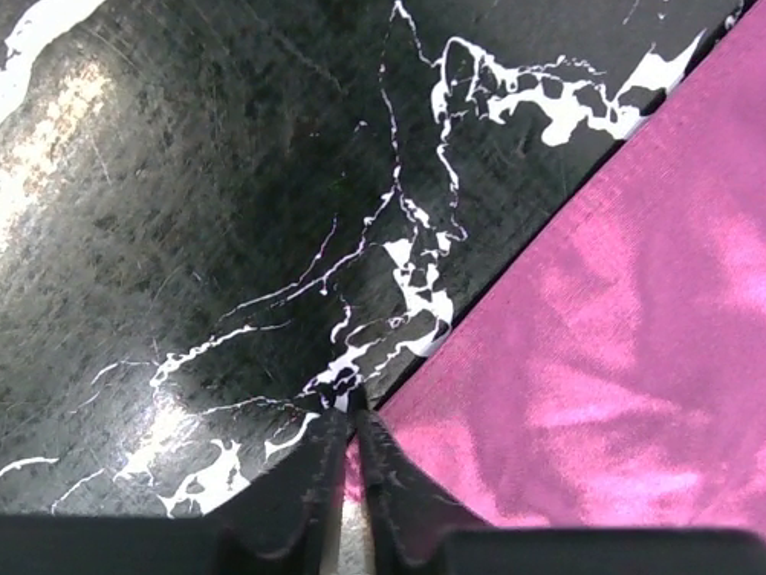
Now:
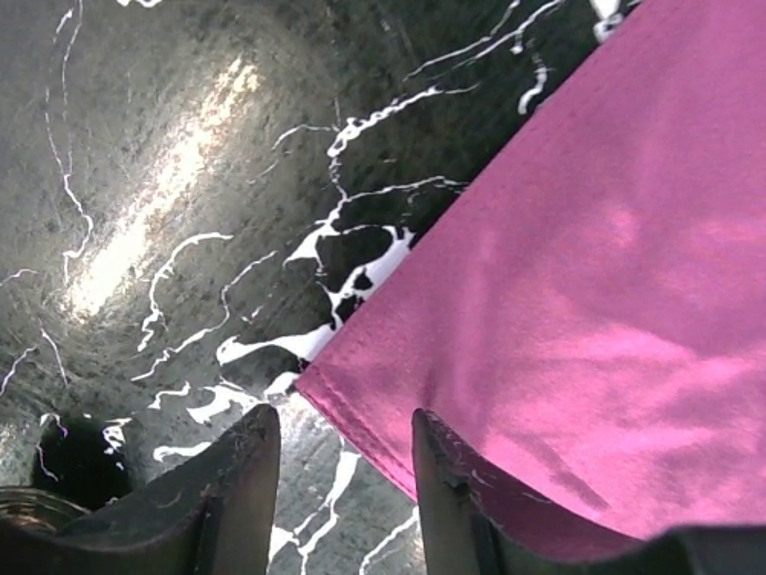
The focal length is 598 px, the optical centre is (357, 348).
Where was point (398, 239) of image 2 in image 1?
[226, 449]
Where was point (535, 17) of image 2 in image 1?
[339, 265]
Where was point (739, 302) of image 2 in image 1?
[531, 472]
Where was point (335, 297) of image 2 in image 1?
[169, 501]
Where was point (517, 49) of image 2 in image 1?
[324, 291]
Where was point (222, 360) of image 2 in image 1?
hidden
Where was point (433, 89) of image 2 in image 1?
[248, 326]
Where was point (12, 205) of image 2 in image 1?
out of view
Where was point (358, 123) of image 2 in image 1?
[178, 356]
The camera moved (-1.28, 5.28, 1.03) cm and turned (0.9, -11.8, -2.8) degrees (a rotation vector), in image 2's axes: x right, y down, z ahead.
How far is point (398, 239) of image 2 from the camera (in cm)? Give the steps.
Match in image 1: (226, 449)
Lens distortion: small
Without the rotation = (226, 449) rotated by (-0.9, 11.8, 2.8) degrees = (346, 453)
Disparity in y = 453 − 239 = 214 px
Pixels from centre = 453 − 348 = 105 px
Depth = (focal length × move down − pixels from centre × move ahead) / disparity = (598 × 5.28 − 105 × 1.03) / 214 = (3157.44 − 108.15) / 214 = 3049.29 / 214 = 14.2 cm
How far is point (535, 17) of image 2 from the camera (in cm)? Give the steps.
Match in image 1: (339, 265)
Lens distortion: small
Without the rotation = (339, 265) rotated by (-0.9, 11.8, 2.8) degrees = (467, 276)
Disparity in y = 276 − 17 = 259 px
Pixels from centre = 276 − 348 = -72 px
Depth = (focal length × move down − pixels from centre × move ahead) / disparity = (598 × 5.28 − (-72) × 1.03) / 259 = (3157.44 − (-74.16)) / 259 = 3231.6 / 259 = 12.5 cm
